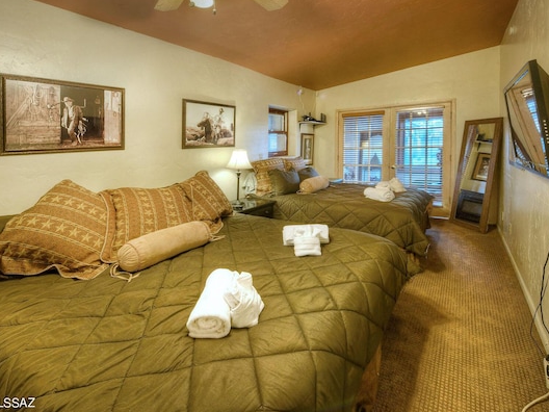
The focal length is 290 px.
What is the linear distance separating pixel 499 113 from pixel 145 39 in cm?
460

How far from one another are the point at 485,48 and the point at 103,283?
17.6 ft

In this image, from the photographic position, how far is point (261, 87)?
4.02 m

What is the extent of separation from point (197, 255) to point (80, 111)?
56.1 inches

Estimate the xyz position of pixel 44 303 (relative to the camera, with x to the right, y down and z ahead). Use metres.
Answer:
(-0.94, 0.40, 1.22)

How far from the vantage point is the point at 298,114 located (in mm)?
5045

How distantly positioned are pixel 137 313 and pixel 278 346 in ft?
1.94

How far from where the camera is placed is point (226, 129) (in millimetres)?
3440

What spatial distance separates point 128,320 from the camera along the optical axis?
1.11 meters

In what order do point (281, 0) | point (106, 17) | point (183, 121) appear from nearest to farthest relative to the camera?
point (281, 0), point (106, 17), point (183, 121)

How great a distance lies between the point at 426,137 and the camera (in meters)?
4.74

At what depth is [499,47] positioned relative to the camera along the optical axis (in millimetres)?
4015

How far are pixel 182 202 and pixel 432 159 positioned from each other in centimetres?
419

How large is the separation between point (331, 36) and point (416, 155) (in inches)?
103

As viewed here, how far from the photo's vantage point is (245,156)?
3355 mm

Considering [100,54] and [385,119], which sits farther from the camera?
[385,119]

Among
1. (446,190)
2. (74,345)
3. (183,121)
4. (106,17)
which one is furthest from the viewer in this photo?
(446,190)

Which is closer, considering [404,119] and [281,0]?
[281,0]

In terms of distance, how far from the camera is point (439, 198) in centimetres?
476

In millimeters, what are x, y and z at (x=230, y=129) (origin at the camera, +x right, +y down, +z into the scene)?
(-525, -914, 3496)

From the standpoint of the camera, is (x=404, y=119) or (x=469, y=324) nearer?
(x=469, y=324)

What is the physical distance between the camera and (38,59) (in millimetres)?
1920

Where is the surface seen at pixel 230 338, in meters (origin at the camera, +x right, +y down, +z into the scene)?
(-0.15, 0.44, 0.99)
